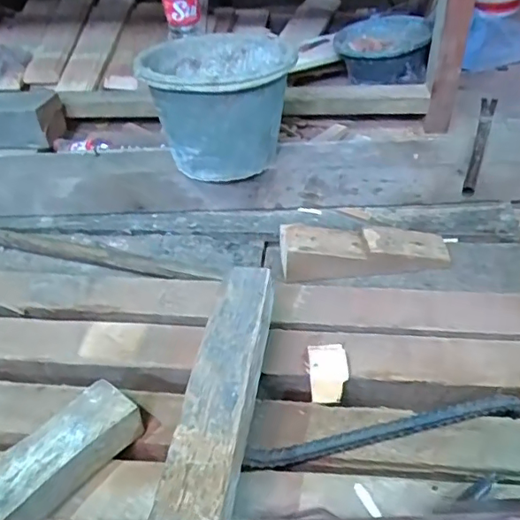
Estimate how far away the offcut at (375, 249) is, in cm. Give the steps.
Edges: (280, 252), (449, 253)
Real span: about 28.9 cm
Span in the image = sqrt((449 - 280)^2 + (253 - 252)^2) = 169 px
Focal length: about 540 px
Distance from the camera = focal length * real span / span in the image = 540 * 28.9 / 169 = 92.3 cm
